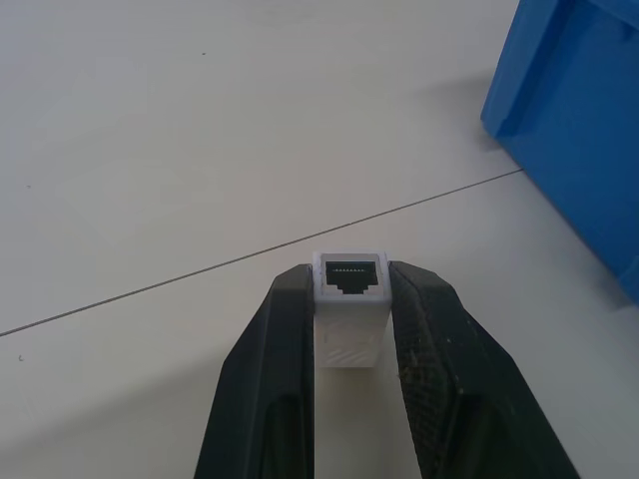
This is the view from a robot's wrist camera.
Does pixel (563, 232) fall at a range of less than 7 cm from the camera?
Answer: No.
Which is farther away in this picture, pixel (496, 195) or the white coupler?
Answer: Pixel (496, 195).
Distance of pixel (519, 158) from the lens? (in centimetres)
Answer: 17.7 cm.
